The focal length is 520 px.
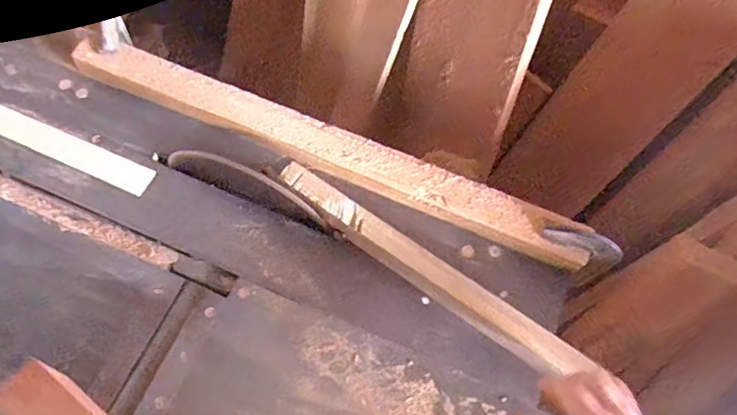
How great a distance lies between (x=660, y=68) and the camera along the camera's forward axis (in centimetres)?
75.6

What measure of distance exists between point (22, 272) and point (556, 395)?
61.6cm

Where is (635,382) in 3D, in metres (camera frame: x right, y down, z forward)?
(0.509, 0.334, 0.982)

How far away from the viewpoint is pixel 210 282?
0.624 metres

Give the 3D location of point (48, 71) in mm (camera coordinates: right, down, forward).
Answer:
(-456, -193, 734)

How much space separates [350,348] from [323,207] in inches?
6.65

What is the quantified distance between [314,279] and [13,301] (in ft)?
1.162

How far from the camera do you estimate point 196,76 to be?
70.4 centimetres

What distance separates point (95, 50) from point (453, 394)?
2.121ft

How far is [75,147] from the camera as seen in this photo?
2.235 ft

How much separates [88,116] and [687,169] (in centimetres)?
90.0

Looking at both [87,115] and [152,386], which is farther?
[87,115]

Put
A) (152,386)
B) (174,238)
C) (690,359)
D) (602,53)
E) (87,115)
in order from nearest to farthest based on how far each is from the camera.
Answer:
(152,386) → (174,238) → (87,115) → (602,53) → (690,359)

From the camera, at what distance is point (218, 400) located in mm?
574

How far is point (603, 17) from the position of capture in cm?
77.2

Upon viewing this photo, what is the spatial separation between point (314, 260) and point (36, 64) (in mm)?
501

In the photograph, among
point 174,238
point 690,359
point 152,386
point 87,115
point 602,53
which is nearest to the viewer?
point 152,386

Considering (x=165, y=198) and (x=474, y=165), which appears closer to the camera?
(x=165, y=198)

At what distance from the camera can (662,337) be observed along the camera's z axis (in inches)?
36.99

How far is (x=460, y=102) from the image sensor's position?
2.513ft

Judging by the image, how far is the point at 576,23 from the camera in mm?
805

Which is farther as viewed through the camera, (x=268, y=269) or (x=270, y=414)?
(x=268, y=269)

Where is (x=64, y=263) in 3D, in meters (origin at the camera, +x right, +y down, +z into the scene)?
(-0.371, 0.069, 0.628)
